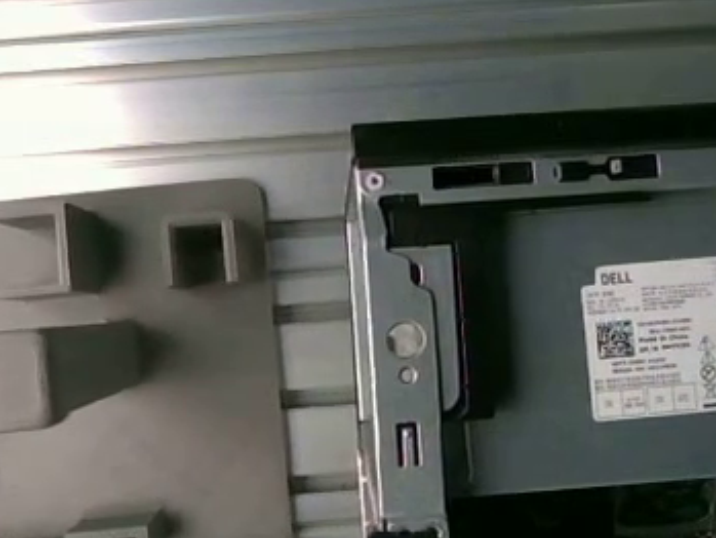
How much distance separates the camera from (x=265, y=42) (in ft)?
1.27

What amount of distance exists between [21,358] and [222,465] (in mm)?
156

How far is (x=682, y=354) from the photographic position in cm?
22.5

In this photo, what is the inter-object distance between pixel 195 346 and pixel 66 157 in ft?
0.36

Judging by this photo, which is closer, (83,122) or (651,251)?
(651,251)

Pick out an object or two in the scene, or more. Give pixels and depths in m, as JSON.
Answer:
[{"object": "grey tray", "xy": [210, 438], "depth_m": 0.372}, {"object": "grey power supply", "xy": [680, 358], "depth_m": 0.225}]

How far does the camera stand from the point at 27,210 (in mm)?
340

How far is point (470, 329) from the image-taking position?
0.21 meters

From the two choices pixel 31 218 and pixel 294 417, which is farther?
pixel 294 417

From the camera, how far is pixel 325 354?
1.246 ft

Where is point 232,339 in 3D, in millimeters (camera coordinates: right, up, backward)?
(-58, -33, -374)

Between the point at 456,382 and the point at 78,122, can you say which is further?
the point at 78,122

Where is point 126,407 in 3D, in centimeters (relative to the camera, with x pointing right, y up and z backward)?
(-10.6, -6.4, -37.1)

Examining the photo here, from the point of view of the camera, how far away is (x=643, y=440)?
0.22 metres

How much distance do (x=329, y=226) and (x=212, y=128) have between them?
2.85 inches

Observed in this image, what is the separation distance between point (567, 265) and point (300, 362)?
0.18 m

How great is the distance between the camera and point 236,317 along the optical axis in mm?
374

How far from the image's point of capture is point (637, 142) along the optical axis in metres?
0.22
